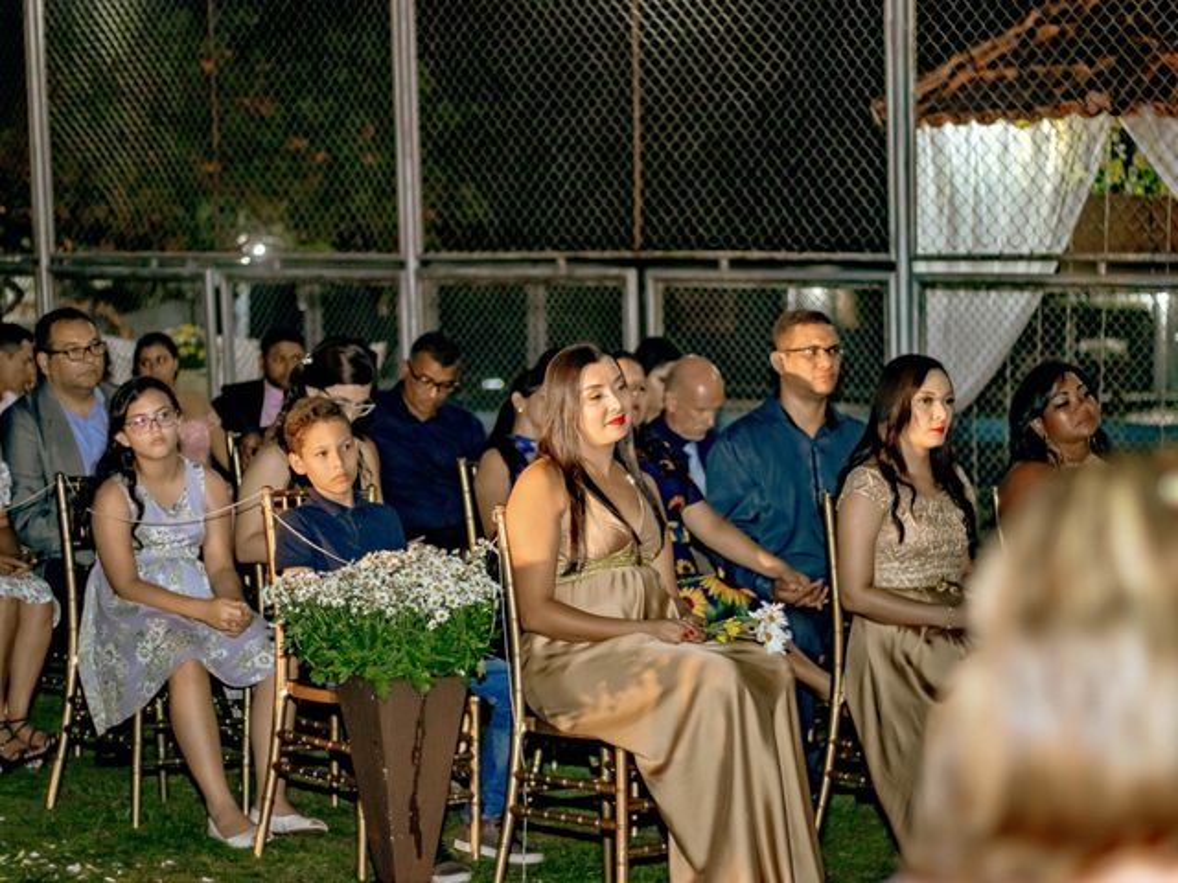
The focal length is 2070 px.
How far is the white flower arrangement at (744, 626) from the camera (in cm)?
623.8
